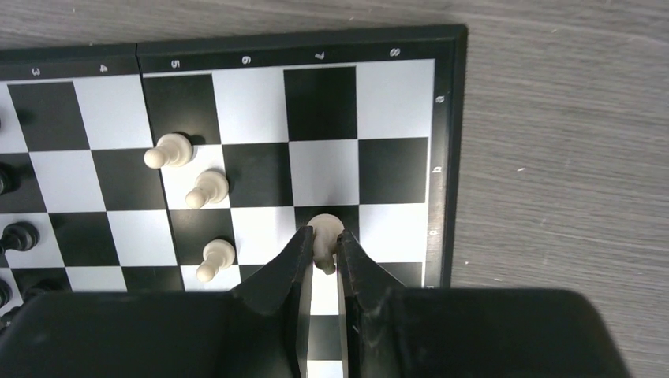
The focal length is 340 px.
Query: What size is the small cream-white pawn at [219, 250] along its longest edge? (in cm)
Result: 2.1
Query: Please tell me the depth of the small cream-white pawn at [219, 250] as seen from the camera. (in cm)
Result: 16.8
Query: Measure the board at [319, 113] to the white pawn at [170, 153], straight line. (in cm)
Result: 6.7
